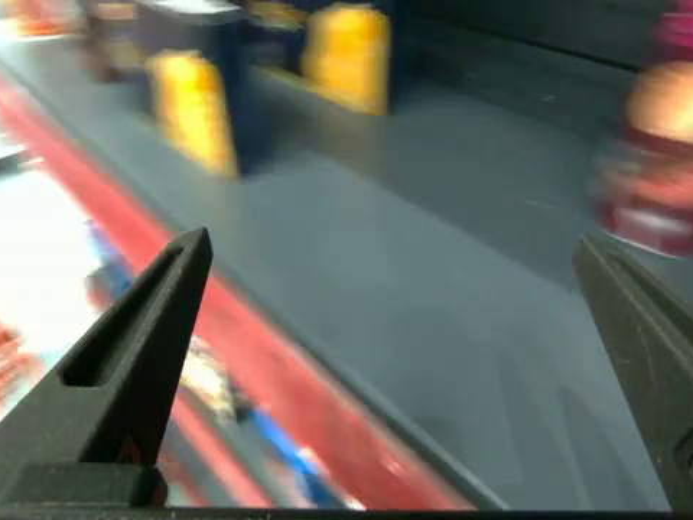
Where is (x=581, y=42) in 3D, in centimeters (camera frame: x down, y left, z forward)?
(-16.8, -18.1, 35.7)

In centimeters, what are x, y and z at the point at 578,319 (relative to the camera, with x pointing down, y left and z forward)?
(3.2, -12.5, 25.0)

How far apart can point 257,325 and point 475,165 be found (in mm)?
201

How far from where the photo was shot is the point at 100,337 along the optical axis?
0.086 metres

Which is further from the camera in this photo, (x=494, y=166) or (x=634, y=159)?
(x=494, y=166)

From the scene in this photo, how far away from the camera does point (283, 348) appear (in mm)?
250

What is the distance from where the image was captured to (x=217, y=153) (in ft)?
1.138

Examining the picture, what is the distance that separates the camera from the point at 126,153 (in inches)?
14.99

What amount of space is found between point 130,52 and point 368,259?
0.257m

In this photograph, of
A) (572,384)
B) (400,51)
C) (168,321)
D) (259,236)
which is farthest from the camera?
(400,51)

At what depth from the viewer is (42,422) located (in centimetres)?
7.0

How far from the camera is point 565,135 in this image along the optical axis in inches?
14.68

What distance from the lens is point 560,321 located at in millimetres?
250

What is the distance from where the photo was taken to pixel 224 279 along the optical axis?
28.6 cm

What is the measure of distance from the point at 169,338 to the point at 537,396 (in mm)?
184

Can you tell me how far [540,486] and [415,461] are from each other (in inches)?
2.07

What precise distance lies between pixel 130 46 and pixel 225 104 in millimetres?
118

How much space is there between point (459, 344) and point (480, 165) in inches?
6.38

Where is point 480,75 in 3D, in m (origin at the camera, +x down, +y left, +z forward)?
(-0.170, -0.123, 0.432)

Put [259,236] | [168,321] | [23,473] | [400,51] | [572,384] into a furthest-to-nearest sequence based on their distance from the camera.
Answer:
1. [400,51]
2. [259,236]
3. [572,384]
4. [168,321]
5. [23,473]

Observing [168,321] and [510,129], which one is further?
[510,129]

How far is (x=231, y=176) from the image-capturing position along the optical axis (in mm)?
353
